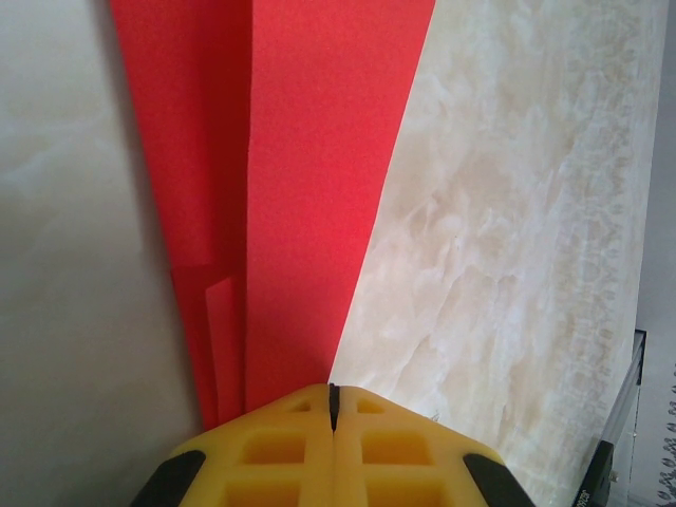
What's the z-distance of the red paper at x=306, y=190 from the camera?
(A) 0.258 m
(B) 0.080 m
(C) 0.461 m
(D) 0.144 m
(B)
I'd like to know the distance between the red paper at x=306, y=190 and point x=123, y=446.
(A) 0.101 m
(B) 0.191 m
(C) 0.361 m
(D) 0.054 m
(D)
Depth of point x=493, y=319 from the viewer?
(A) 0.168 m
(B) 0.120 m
(A)
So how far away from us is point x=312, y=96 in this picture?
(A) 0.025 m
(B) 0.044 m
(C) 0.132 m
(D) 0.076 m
(D)
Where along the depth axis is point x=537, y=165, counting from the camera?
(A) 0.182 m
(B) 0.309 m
(A)
